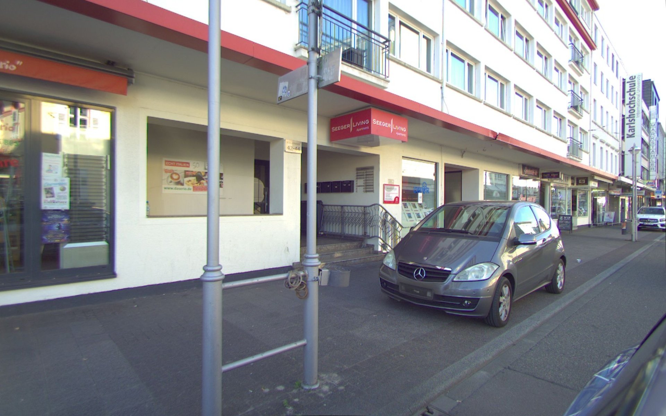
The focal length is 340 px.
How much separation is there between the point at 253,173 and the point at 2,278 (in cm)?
526

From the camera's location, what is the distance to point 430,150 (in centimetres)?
1067

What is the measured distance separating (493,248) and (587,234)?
56.1ft

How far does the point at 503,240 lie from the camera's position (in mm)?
4544

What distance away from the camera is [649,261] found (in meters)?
9.70

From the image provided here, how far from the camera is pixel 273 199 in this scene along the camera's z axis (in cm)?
727

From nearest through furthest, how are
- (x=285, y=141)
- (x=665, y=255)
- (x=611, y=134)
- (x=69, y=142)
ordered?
(x=69, y=142)
(x=285, y=141)
(x=665, y=255)
(x=611, y=134)

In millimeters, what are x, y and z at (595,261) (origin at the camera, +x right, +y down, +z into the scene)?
(7218, 1500, 9331)

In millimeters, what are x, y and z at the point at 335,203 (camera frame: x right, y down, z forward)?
(198, -16, 9895)

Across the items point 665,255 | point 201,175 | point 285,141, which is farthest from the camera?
point 665,255

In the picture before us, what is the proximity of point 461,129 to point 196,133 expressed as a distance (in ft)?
21.6

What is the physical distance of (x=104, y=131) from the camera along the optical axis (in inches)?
199

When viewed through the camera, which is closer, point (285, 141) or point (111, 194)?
point (111, 194)

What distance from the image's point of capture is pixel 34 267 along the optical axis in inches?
175

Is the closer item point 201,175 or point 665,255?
point 201,175

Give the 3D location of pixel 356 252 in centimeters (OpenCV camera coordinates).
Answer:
(71, 118, 872)

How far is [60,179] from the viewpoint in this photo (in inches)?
183

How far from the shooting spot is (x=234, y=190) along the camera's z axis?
27.5 feet

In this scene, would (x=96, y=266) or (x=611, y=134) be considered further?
(x=611, y=134)

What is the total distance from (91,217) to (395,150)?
711 cm

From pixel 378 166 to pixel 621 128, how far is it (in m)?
37.0

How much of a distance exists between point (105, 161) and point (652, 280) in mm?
10360

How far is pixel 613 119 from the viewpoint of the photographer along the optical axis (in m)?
30.7
